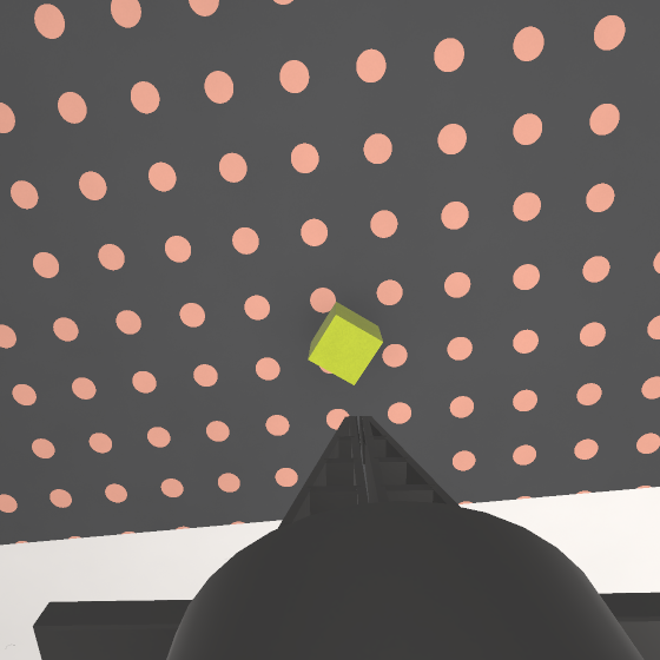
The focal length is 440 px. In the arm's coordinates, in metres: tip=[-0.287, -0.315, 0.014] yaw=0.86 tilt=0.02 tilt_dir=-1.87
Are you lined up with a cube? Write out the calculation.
Cube: at (345, 343)
Going straight down, the gripper lands at: (353, 369)
Gap right in the image ≈ -0.004 m
Gap up in the image ≈ 0.023 m
Image right, in the arm's axes = (cos(yaw), sin(yaw)) = (cos(0.86), sin(0.86)) = (0.652, 0.758)
Image up, in the arm's axes = (-sin(yaw), cos(yaw)) = (-0.758, 0.652)
Move = gap right × image right + gap up × image up = -0.004 × (0.652, 0.758) + 0.023 × (-0.758, 0.652) = (-0.020, 0.012) m
New position = tip + move = (-0.287, -0.315) + (-0.020, 0.012) = (-0.307, -0.303) m
Length of the move = √((-0.020)² + 0.012²) = 0.023 m
Lined up (within 0.02 m)? 0.023 ≥ 0.02, so no
